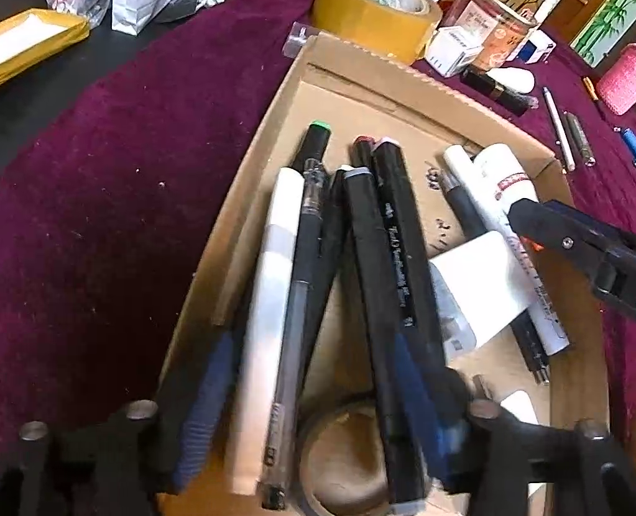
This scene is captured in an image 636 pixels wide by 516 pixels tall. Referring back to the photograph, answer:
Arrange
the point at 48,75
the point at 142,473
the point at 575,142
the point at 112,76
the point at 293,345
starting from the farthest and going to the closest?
the point at 48,75 → the point at 575,142 → the point at 112,76 → the point at 293,345 → the point at 142,473

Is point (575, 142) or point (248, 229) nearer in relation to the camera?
point (248, 229)

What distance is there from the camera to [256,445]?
0.112m

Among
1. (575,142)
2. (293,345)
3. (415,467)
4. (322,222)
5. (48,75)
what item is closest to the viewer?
(415,467)

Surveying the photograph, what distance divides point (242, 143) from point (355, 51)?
0.097m

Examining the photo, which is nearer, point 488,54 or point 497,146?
point 497,146

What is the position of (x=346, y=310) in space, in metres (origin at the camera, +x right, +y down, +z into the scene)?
(0.013, 0.024, 0.169)

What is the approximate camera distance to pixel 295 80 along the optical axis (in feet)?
0.677

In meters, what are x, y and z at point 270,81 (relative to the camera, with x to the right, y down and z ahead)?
(-0.031, -0.115, 0.229)

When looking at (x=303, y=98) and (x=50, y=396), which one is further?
(x=303, y=98)

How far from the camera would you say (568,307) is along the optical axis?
203 millimetres

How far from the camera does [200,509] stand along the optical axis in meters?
0.115

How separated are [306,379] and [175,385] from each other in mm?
71

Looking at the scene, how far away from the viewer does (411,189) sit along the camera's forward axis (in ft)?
0.579

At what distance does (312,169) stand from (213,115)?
7.4 centimetres

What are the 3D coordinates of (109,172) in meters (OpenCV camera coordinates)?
(-0.103, -0.041, 0.165)

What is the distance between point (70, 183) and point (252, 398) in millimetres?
134

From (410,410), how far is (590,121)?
1.796 ft

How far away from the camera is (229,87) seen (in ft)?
0.701

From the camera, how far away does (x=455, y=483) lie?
0.068m

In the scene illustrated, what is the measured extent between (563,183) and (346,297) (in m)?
0.193

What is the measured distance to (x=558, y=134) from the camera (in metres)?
0.346

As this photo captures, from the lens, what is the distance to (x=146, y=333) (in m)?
0.142
